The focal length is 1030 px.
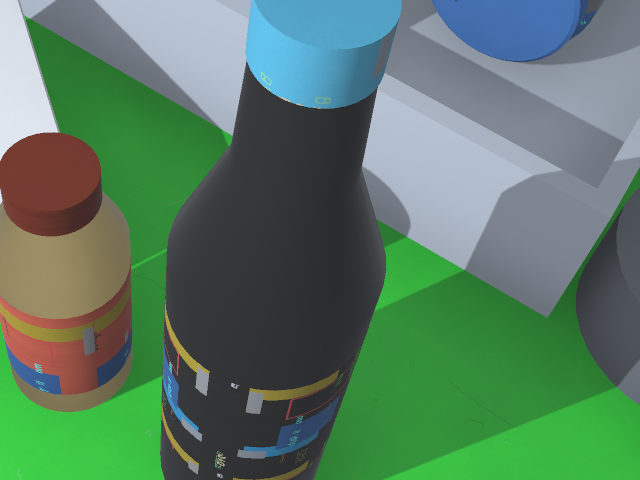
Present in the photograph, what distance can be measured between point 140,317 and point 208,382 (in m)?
0.138

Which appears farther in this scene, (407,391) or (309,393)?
(407,391)

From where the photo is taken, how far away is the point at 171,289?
276mm

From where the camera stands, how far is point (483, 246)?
1.438 ft

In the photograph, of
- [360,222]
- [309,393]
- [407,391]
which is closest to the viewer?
[360,222]

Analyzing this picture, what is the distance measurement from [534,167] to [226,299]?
0.179 m

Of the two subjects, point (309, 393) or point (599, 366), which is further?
point (599, 366)

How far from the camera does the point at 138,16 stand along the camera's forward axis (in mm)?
458

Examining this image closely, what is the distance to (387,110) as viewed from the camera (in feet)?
1.353

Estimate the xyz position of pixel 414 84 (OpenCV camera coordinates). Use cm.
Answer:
(4.7, -7.7, 51.2)

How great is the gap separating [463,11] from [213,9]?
14.4 centimetres

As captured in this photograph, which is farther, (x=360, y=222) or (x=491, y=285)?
(x=491, y=285)

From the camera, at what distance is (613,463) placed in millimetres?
413

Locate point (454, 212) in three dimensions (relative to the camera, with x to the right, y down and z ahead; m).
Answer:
(0.057, -0.012, 0.433)

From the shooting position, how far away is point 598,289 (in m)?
0.429

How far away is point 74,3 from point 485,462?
275 millimetres

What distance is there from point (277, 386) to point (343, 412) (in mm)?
133

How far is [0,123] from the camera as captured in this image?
38.2 cm

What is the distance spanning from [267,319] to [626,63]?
1.156 ft

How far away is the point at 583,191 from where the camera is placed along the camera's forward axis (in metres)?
0.392

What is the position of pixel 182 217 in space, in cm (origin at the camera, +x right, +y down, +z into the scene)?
(-3.6, -0.6, 27.1)

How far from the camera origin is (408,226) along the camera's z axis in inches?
17.97

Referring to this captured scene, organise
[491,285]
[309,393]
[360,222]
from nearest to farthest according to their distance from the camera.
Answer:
[360,222]
[309,393]
[491,285]
